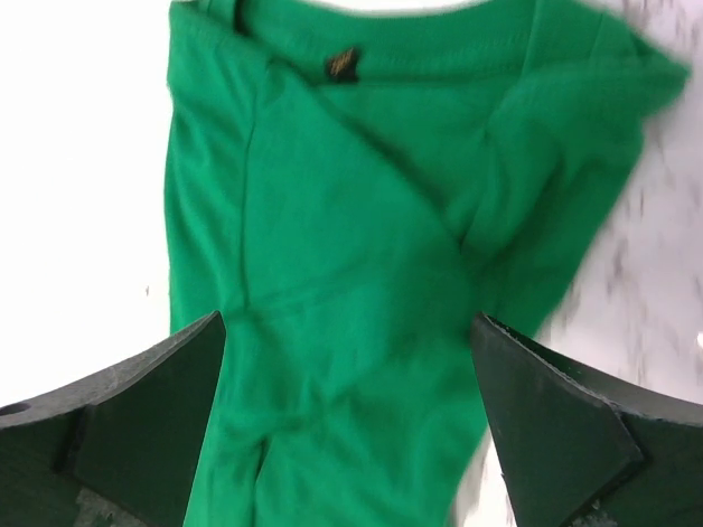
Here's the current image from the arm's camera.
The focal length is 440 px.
The spot at (296, 325) is how far from the camera? Approx. 22.3 centimeters
The spot at (513, 438) is how far from the camera? Approx. 11.2 centimeters
The spot at (189, 226) is how far from the camera? Approx. 24.0 centimeters
The spot at (223, 386) is how far from the camera? Approx. 25.2 centimeters
The spot at (36, 505) is how far from the camera? Approx. 6.3 centimeters
The spot at (31, 91) is how far from the camera? Approx. 36.8 centimeters
Where along the depth axis is the spot at (480, 451), counting from the camera? Approx. 18.2 centimeters
How far apart, point to point, are the spot at (223, 386) and the spot at (31, 91)? Approx. 31.5 centimeters
